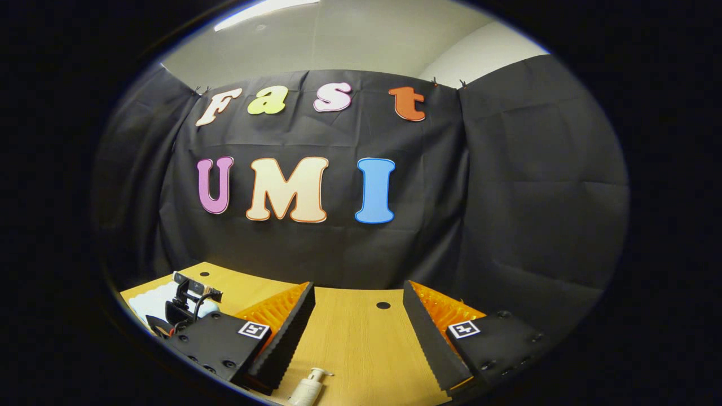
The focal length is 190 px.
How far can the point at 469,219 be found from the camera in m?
0.832

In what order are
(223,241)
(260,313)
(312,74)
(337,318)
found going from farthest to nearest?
(312,74) → (223,241) → (337,318) → (260,313)

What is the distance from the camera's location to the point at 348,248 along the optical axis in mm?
802

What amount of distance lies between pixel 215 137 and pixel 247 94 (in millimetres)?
380

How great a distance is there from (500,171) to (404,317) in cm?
83.4

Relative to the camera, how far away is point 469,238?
0.820 m

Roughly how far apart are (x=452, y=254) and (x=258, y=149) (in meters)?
1.178

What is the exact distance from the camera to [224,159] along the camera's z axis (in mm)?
683

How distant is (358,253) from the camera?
2.643 ft

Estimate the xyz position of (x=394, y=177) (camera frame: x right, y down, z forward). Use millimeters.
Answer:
(160, -160, 822)

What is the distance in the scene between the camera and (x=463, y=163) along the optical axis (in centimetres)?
85.8

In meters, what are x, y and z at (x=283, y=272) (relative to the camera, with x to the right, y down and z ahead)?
(-0.368, 0.347, 0.763)

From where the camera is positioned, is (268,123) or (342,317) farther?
(268,123)

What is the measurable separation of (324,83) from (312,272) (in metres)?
1.194

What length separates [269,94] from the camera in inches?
30.85

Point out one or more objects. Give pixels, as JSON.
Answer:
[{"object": "hard pump bottle", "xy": [307, 389]}]

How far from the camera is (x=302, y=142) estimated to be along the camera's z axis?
77.9 cm

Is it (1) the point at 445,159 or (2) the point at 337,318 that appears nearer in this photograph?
(2) the point at 337,318
